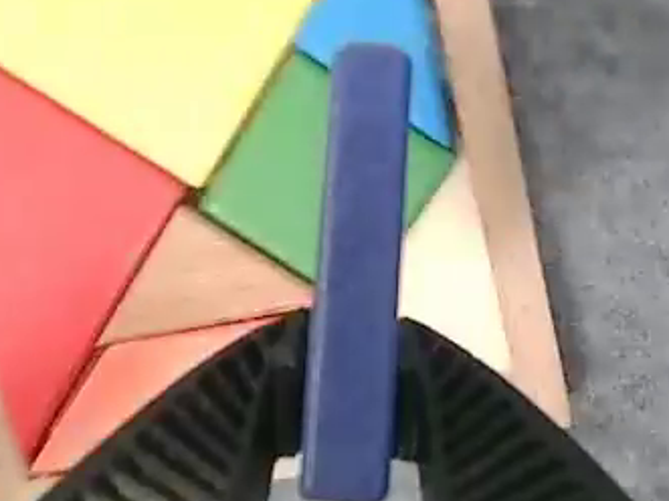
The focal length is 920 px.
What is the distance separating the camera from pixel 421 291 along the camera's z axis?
0.614 feet

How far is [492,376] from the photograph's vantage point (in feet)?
0.374

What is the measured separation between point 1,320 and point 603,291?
0.125 meters

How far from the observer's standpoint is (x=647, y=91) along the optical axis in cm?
17.4

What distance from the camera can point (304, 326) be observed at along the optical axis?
0.125 m

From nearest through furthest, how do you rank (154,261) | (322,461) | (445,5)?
1. (322,461)
2. (445,5)
3. (154,261)

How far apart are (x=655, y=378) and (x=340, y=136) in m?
0.108

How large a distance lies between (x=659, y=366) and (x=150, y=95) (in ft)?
0.384

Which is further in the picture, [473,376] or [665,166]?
[665,166]

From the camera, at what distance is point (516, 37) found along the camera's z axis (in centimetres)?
17.5

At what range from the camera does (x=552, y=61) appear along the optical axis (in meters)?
0.175

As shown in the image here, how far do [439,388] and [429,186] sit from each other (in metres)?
0.073

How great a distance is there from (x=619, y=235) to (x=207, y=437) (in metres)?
0.109

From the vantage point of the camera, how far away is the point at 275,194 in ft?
0.589

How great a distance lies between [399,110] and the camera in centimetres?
11.5

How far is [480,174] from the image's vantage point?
0.576ft

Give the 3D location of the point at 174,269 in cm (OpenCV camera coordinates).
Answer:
(-3.2, 0.4, 18.8)

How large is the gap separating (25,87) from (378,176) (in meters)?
0.098

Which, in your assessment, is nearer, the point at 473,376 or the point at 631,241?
the point at 473,376

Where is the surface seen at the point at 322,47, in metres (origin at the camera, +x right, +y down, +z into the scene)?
(-0.002, -0.038, 0.172)

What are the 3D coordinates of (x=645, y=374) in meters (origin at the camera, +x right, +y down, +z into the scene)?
(0.065, 0.026, 0.191)

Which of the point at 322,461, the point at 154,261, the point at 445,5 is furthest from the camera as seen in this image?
the point at 154,261
